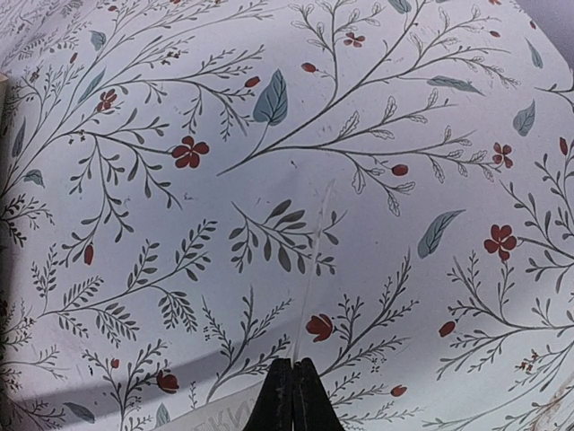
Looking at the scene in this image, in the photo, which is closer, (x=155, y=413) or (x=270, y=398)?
(x=270, y=398)

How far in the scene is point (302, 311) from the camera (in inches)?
5.06

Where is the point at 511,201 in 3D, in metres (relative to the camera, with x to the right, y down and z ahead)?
(0.114, -0.006, 0.128)

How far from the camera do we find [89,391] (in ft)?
0.421

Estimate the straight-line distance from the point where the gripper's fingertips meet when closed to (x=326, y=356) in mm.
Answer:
36

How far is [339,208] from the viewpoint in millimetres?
135

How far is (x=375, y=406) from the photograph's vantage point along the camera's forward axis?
0.386 feet

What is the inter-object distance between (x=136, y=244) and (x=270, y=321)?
0.076m

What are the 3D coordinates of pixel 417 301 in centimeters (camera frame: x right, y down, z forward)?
(5.8, 3.9, 12.5)

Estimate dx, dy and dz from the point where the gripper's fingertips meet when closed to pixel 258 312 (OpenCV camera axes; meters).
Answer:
(-0.014, -0.009, 0.037)

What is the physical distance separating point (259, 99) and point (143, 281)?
10.8cm

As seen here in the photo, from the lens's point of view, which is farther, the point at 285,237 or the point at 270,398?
the point at 285,237

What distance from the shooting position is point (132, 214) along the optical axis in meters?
0.143

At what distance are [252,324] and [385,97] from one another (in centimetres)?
12.7

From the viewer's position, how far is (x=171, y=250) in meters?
0.138

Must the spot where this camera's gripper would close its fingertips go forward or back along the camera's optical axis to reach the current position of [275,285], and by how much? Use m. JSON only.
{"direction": "forward", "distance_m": 0.038}

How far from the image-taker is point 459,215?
0.129 metres

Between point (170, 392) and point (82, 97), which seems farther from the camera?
point (82, 97)

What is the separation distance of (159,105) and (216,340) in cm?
12.7

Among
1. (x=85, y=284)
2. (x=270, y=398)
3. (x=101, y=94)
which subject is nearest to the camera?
(x=270, y=398)

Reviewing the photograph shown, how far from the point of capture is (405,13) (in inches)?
5.96

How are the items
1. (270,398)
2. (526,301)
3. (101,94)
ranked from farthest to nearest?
(101,94)
(526,301)
(270,398)

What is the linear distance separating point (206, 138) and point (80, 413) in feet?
0.589

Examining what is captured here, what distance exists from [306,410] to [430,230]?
9.9 centimetres

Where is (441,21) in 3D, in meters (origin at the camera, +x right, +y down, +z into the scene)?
(0.096, -0.121, 0.149)

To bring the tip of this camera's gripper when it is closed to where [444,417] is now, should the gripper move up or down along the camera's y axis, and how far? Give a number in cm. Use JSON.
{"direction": "down", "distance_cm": 4.7}

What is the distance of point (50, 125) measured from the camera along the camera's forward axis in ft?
0.526
